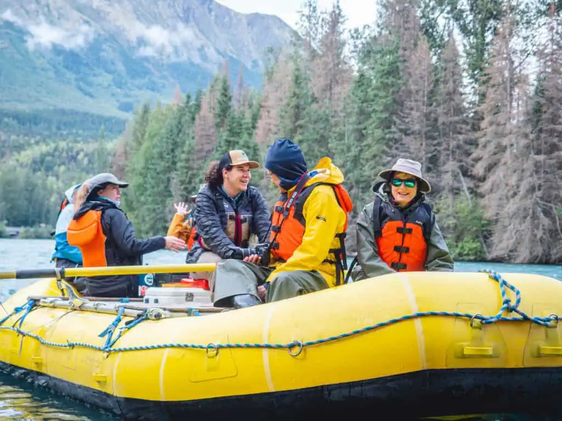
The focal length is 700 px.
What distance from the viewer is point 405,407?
4.22 meters

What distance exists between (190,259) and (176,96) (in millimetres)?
75090

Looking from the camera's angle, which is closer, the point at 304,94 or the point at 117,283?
the point at 117,283

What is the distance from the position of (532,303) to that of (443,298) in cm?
57

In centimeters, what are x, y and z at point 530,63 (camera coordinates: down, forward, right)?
(-664, 3181, 1131)

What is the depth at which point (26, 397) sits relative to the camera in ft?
20.7

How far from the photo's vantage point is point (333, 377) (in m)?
4.26

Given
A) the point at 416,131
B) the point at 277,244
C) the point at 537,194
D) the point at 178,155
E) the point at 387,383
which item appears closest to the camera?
the point at 387,383

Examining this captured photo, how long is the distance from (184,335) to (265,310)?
60 centimetres

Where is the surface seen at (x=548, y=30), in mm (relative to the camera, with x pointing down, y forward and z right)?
(-7683, 29969, 11378)

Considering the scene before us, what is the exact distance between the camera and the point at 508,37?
3247 centimetres

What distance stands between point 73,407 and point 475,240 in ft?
94.5

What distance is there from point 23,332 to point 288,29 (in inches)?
1755

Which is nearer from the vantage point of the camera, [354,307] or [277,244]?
[354,307]

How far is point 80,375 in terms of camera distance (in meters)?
5.60

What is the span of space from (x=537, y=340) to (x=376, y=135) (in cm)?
3378

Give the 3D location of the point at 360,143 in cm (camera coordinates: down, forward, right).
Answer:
(-376, 3969, 448)

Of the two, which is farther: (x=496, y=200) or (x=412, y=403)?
(x=496, y=200)

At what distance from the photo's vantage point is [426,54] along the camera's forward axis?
122 feet

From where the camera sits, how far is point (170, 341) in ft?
15.7

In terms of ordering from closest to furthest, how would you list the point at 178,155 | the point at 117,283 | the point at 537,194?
1. the point at 117,283
2. the point at 537,194
3. the point at 178,155

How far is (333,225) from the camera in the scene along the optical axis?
480 cm

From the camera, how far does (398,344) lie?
13.5 feet
